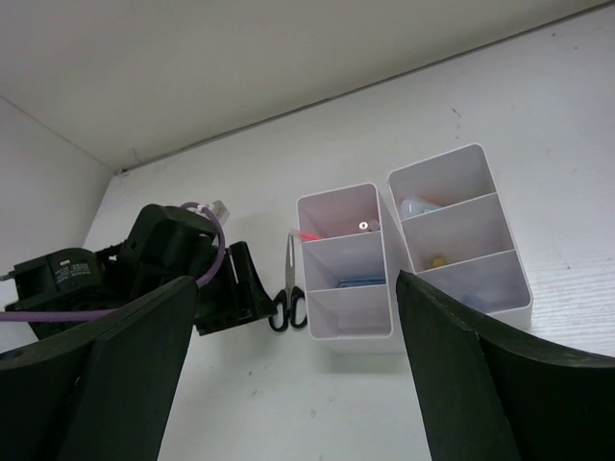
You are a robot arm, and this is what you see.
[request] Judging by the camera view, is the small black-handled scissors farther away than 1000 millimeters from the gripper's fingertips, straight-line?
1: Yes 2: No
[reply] 2: No
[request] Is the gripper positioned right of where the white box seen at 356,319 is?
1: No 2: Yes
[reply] 1: No
